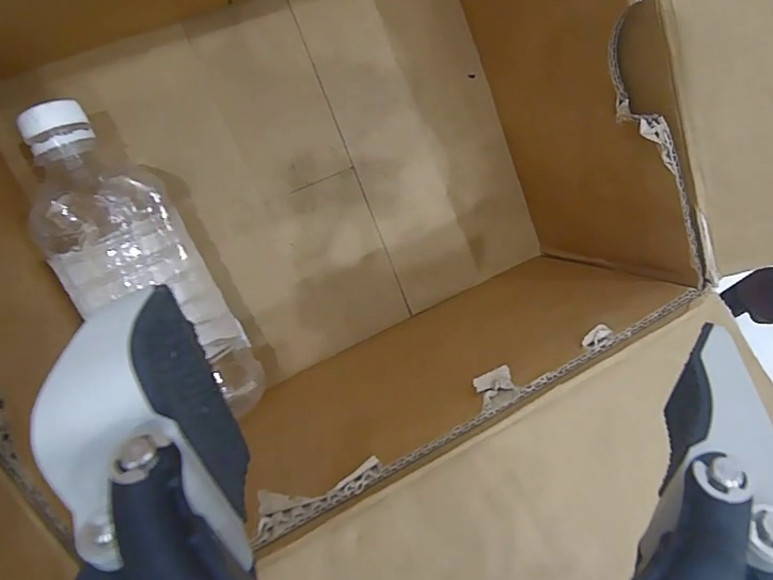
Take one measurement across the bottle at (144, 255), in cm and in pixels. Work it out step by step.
Physical size ≈ 6.6 cm
Opposite edges: (71, 300), (186, 231)
Apparent size = √((186 − 71)² + (300 − 231)²) = 134 px
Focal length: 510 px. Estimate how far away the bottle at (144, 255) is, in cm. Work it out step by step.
Distance = focal length × physical size / apparent size = 510 × 6.6 / 134 = 25.1 cm
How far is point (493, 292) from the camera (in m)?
0.353
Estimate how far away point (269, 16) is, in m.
0.300
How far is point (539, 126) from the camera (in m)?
0.324
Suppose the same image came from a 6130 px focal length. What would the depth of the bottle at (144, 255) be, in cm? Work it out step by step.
Distance = focal length × physical size / apparent size = 6130 × 6.6 / 134 = 301.9 cm
